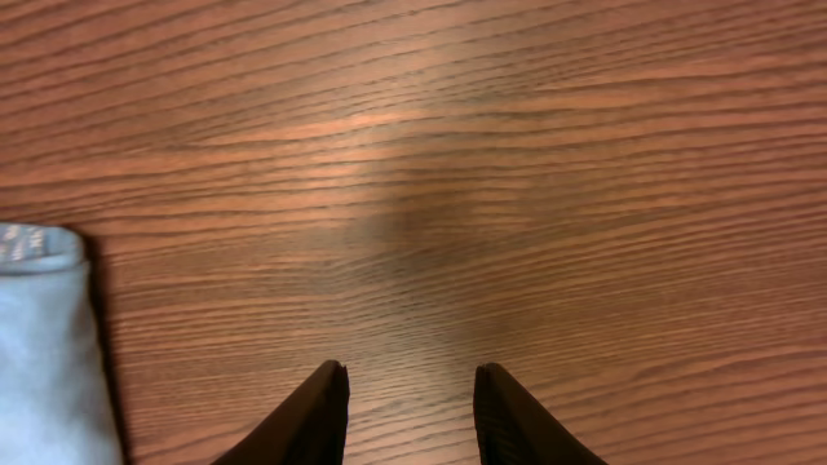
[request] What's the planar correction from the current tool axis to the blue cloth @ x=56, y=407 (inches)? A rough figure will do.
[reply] It's 7 inches to the left and 4 inches down in the gripper's frame.
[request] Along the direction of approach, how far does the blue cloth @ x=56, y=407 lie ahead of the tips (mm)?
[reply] I'd say 86 millimetres.
